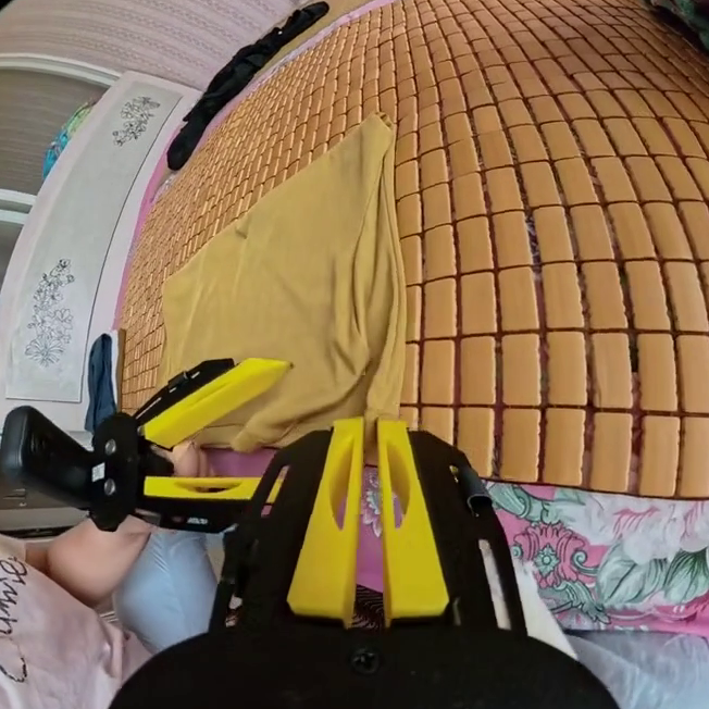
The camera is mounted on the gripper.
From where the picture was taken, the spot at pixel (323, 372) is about 20.9 centimeters away.
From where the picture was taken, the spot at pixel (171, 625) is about 23.9 centimeters away.
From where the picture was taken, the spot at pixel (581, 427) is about 11.4 centimeters away.
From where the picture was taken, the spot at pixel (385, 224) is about 20.4 centimeters away.
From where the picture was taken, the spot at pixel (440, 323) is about 17.0 centimeters away.
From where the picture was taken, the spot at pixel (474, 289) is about 16.1 centimeters away.
